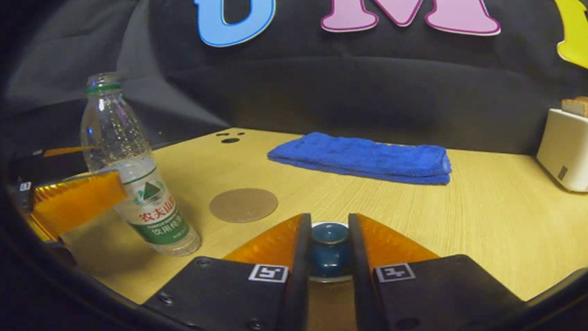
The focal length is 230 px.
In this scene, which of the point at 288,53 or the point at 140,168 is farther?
the point at 288,53

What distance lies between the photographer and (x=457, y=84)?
325 mm

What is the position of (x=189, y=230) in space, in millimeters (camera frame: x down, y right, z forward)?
(82, -114, 211)

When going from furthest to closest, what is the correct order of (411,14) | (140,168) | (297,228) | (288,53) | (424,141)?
(288,53), (424,141), (411,14), (140,168), (297,228)

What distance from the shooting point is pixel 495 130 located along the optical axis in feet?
1.07

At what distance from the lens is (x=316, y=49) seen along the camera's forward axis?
1.459ft

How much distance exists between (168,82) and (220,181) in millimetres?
684

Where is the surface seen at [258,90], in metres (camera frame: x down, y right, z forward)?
(-0.234, -0.104, 0.587)

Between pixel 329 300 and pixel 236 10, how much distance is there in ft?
2.45

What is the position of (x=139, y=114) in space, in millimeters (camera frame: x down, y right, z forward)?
(-209, -665, 747)

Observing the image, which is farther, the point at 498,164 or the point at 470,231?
the point at 498,164

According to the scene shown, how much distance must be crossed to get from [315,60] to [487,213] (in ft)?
1.61

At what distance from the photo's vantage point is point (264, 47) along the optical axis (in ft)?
1.65

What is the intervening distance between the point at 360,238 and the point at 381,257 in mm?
22

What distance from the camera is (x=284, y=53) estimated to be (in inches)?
19.23

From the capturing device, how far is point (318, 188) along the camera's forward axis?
1.132 feet

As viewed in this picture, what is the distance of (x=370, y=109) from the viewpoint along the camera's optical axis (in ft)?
1.52

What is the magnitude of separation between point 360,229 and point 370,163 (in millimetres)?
281

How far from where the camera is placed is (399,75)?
0.39 m

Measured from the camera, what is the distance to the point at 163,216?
0.597 feet

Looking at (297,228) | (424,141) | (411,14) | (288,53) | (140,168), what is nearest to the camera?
(297,228)

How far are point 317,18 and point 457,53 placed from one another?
327mm

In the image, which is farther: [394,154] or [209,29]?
[209,29]
